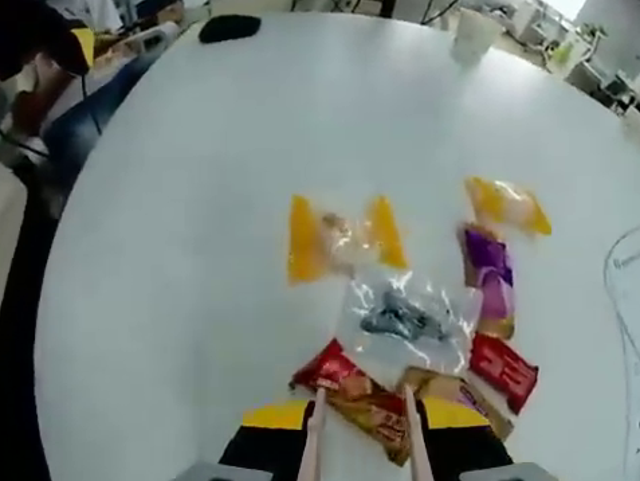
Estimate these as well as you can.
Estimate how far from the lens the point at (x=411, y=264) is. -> approx. 183mm
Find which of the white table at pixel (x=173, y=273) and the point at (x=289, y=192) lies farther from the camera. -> the point at (x=289, y=192)
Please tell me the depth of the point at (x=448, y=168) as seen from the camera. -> approx. 226mm
